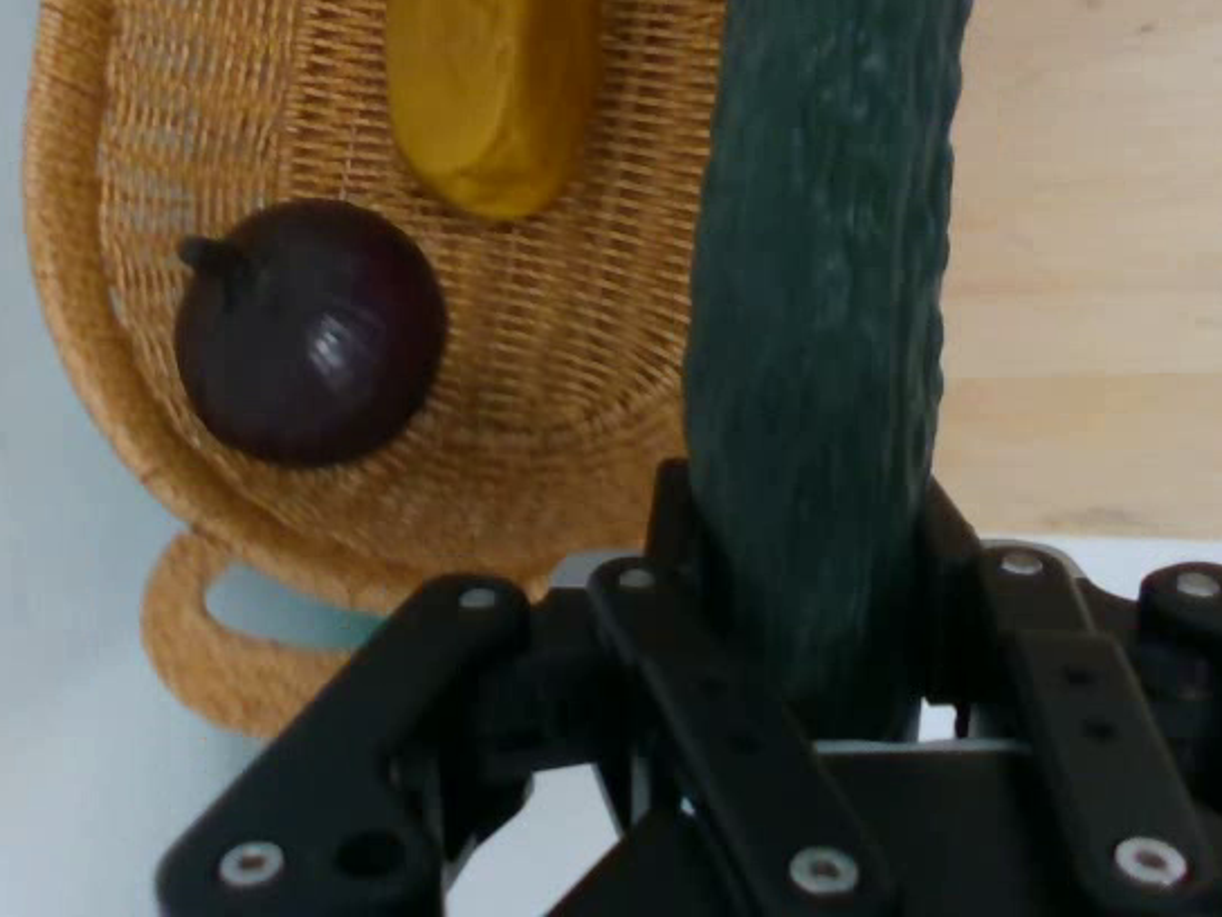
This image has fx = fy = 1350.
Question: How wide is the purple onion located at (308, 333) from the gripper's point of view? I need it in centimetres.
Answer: Somewhere near 7.7 cm.

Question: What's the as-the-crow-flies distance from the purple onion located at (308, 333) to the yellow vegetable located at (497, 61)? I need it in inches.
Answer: 3.6 in or so.

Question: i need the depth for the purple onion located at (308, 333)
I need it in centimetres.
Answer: The depth is 37.8 cm.

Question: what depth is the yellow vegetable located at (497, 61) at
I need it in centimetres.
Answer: Its depth is about 37.7 cm.

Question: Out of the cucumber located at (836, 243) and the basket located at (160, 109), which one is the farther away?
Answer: The more distant is the basket.

